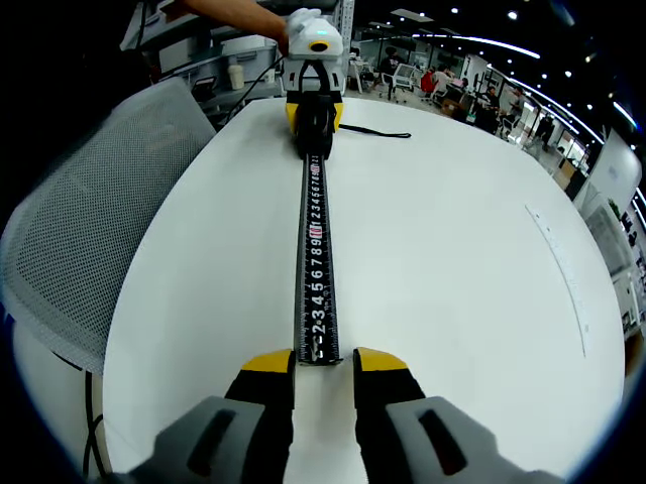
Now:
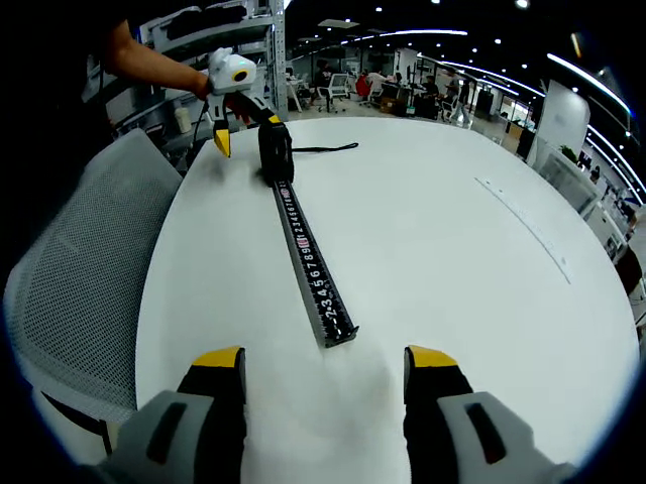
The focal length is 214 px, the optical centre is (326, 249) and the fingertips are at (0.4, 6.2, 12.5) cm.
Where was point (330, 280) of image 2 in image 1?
[331, 287]
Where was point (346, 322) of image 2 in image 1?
[333, 346]
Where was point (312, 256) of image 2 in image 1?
[320, 251]
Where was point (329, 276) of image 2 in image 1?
[332, 282]
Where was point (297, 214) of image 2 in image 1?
[320, 196]
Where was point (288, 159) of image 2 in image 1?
[326, 133]
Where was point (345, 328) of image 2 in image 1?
[329, 354]
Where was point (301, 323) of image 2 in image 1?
[284, 326]
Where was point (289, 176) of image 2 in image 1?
[324, 152]
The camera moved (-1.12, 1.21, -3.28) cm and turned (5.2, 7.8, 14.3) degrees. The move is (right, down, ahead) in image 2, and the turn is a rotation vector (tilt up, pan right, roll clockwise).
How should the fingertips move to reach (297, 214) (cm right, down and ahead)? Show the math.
Same point in image 1: (320, 196)
Lens distortion: small
With the camera's turn undone = (320, 196) rotated by (-5.2, -7.8, -14.3) degrees = (281, 222)
Parallax in x = 281 − 297 = -16 px
Pixels from centre = 281 − 326 = -45 px
Depth = (focal length × move right − pixels from centre × move ahead) / parallax = (214 × (-1.12) − (-45) × (-3.28)) / (-16) = (-239.68 − 147.6) / (-16) = -387.28 / (-16) = 24.2 cm
Right of the camera ≈ -3.4 cm
Down from the camera ≈ -4.1 cm
Offset = (right, down, depth) − fingertips = (-3.4, -4.1, 24.2) − (0.4, 6.2, 12.5) = (-3.8, -10.3, 11.7) cm
Between the fingers? no
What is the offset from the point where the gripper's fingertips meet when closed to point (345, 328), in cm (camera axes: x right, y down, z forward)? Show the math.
Same point in image 1: (329, 354)
Lens distortion: small
With the camera's turn undone = (329, 354) rotated by (-5.2, -7.8, -14.3) degrees = (329, 378)
Parallax in y = 378 − 328 = 50 px
Pixels from centre = 378 − 249 = 129 px
Depth = (focal length × move down − pixels from centre × move ahead) / parallax = (214 × 1.21 − 129 × (-3.28)) / 50 = (258.94 − (-423.12)) / 50 = 682.06 / 50 = 13.6 cm
Right of the camera ≈ 1.3 cm
Down from the camera ≈ 5.3 cm
Offset = (right, down, depth) − fingertips = (1.3, 5.3, 13.6) − (0.4, 6.2, 12.5) = (0.9, -0.9, 1.1) cm
Between the fingers? maybe
